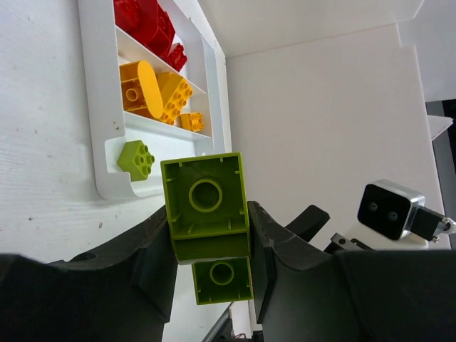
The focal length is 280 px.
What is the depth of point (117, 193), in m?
0.253
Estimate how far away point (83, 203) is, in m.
0.239
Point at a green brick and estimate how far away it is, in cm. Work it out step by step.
Position in the image: (204, 192)
Opposite edges: (200, 157), (212, 258)
Size in pixels = √((212 - 200)² + (258 - 157)²) = 102 px
Actual size ≈ 4.5 cm
Depth = focal length × actual size / size in pixels = 280 × 4.5 / 102 = 12.4 cm
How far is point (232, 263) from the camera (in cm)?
14.8
